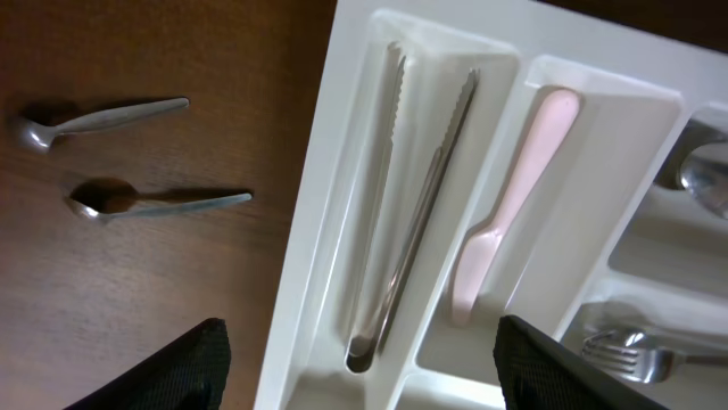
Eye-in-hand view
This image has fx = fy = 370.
If the gripper is at the image centre, which way, left or right, must it move in the image to get away from the pale white plastic handle?
(A) right
(B) left
(B) left
Would the horizontal pixel coordinate of the centre be smaller than that of the pale white plastic handle?
(A) no
(B) yes
(B) yes
